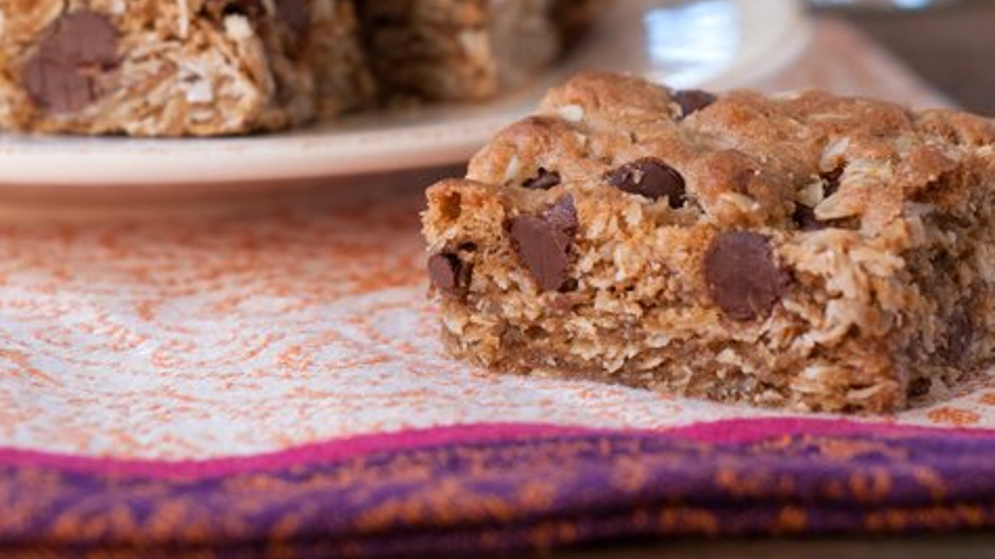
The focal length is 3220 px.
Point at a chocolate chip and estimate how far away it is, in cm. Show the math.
Location: (72, 61)
Endpoints: (40, 105), (103, 17)
Span in the image = sqrt((103 - 40)^2 + (105 - 17)^2) = 108 px
True span ≈ 1.4 cm
Distance = focal length * true span / span in the image = 3220 * 1.4 / 108 = 41.7 cm
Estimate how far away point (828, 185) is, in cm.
37.3
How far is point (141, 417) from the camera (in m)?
0.360
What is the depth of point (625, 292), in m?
0.369
